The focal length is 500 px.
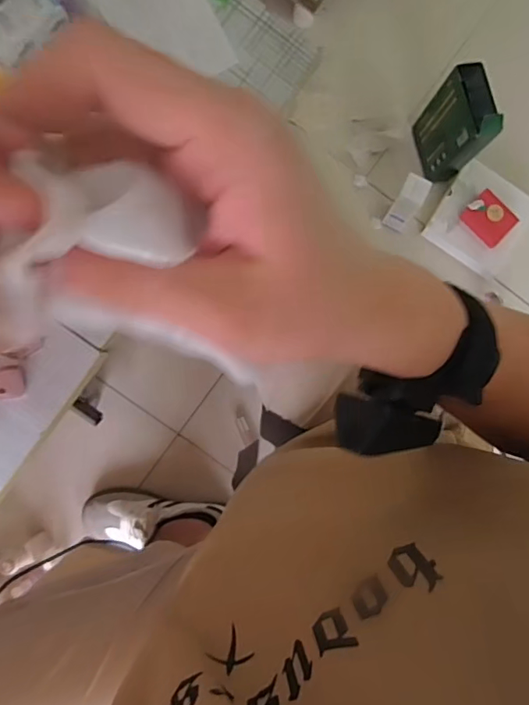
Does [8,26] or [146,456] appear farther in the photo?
[146,456]

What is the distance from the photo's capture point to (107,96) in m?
0.144

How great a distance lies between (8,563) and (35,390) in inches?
23.78

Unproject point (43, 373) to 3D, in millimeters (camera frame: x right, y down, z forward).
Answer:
(-169, 19, 417)

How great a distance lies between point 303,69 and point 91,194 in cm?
32.9

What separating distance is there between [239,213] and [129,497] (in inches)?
32.41

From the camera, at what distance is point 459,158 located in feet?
2.757

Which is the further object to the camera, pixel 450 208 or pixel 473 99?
pixel 450 208

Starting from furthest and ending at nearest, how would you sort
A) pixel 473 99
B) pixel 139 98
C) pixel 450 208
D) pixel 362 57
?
pixel 362 57
pixel 450 208
pixel 473 99
pixel 139 98

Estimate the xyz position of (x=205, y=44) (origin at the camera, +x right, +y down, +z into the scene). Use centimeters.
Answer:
(-4.2, -24.3, 41.7)

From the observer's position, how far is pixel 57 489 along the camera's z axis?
0.946 meters

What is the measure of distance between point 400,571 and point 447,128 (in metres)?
0.828

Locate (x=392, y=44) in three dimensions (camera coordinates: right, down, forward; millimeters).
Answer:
(254, -587, 955)

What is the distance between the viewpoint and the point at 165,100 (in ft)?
0.479

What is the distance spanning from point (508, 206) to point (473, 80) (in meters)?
0.243

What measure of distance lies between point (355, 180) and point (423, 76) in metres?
0.246

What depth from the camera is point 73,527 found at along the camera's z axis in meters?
0.955

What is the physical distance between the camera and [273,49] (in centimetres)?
41.5

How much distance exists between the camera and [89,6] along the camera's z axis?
417 millimetres

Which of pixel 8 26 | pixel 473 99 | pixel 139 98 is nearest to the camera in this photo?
pixel 139 98

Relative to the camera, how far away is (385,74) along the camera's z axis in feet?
3.231

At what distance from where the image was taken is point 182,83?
14.4cm

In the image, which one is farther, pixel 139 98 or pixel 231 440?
pixel 231 440
